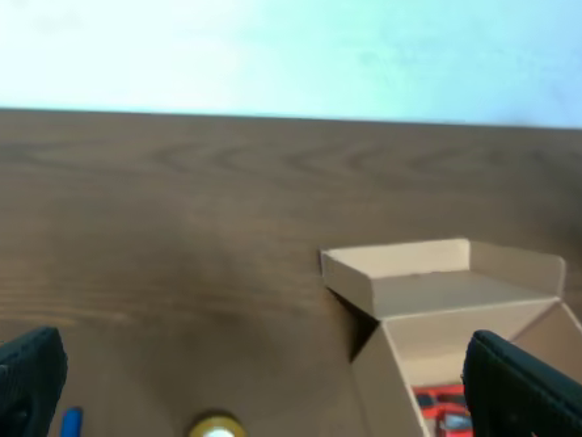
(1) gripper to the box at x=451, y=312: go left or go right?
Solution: right
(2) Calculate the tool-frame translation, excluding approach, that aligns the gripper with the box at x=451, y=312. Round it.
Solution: 7 in to the right, 7 in down
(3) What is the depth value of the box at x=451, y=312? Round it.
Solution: roughly 15 in
